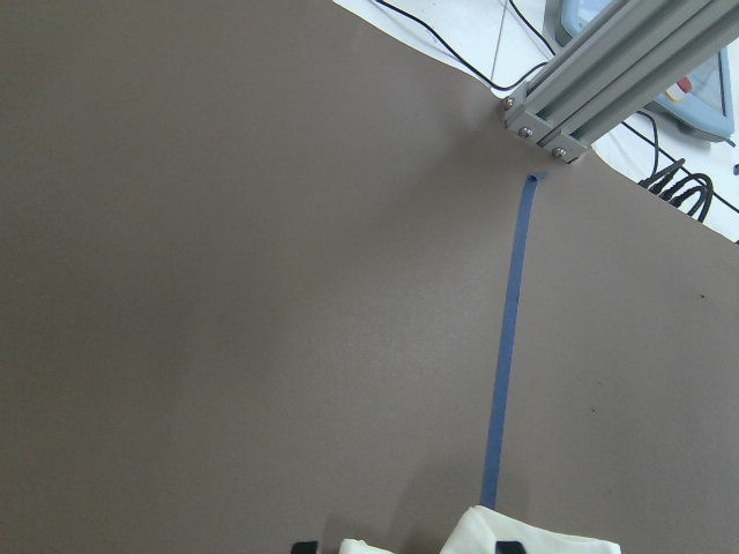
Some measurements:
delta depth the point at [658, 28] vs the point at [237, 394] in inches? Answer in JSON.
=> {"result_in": 2.0}
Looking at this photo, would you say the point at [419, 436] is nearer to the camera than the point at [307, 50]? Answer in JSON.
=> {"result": true}
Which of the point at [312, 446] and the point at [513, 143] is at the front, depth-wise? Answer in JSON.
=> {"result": "point at [312, 446]"}
